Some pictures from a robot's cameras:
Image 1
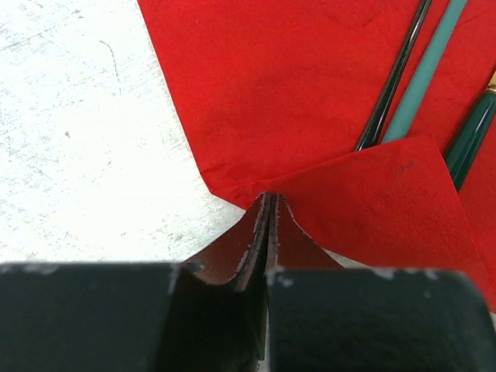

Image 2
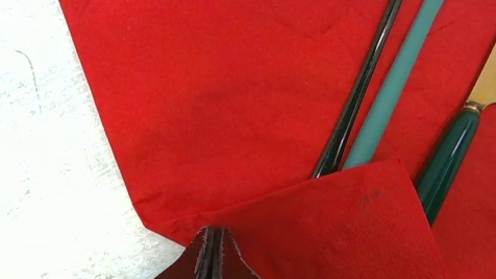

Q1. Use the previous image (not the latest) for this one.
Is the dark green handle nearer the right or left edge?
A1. right

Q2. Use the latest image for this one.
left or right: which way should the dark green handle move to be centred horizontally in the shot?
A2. left

